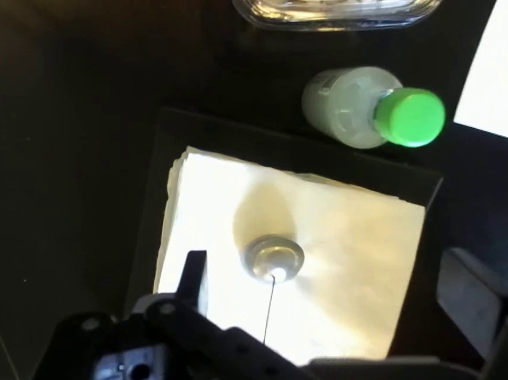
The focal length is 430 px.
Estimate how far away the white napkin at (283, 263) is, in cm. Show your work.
Physical span: about 16.8 cm
Opposite edges: (163, 232), (404, 295)
Apparent span = sqrt((404 - 163)^2 + (295 - 232)^2) = 249 px
Distance = focal length * physical span / apparent span = 430 * 16.8 / 249 = 29.0 cm
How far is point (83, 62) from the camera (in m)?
0.33
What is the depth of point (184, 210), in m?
0.27
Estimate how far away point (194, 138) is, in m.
0.31
